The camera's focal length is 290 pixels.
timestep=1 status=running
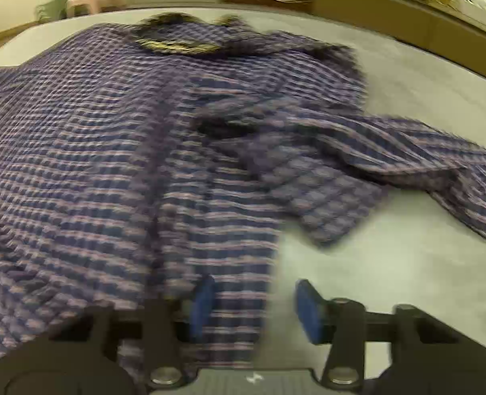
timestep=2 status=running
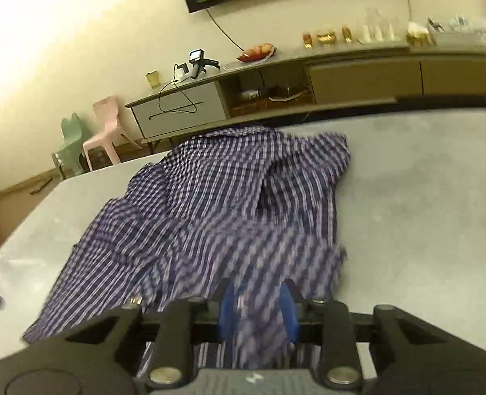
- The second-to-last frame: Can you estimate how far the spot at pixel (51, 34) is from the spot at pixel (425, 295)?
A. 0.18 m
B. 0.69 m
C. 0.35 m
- B
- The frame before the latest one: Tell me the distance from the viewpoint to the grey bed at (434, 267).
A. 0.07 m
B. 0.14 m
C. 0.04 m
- B
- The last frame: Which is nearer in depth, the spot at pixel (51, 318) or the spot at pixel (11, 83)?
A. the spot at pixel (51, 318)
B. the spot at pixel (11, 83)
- A
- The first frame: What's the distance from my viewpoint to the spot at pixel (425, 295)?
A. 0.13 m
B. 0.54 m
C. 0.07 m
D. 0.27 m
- A
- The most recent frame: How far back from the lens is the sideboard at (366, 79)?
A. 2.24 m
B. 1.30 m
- B
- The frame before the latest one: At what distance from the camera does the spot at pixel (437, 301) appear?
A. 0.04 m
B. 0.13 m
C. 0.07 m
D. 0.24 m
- B
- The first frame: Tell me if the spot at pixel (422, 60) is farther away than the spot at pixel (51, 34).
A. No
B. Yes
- A
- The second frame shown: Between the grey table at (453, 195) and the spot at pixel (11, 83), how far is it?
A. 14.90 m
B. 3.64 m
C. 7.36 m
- B
